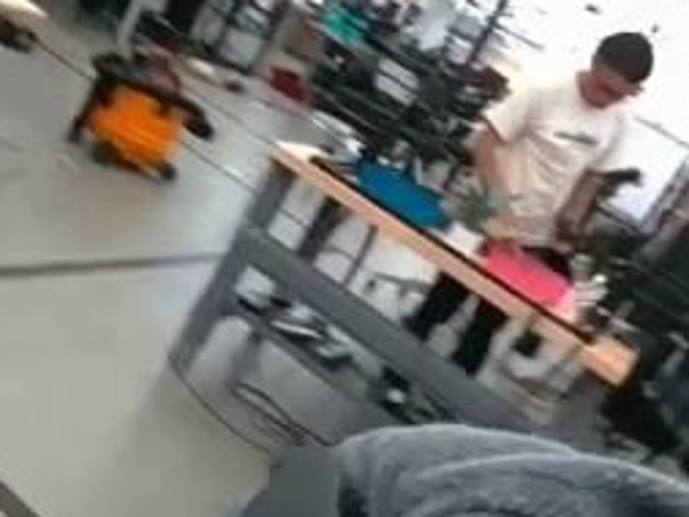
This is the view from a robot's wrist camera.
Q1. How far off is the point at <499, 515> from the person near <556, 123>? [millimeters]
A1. 2662mm.

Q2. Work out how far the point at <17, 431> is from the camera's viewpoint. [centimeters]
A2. 213.3cm.

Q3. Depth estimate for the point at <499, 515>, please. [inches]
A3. 3.1in.

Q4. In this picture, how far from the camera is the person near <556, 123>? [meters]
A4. 2.641m.

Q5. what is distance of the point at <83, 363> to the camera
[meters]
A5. 2.604m.

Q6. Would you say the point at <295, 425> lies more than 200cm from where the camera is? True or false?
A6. True.

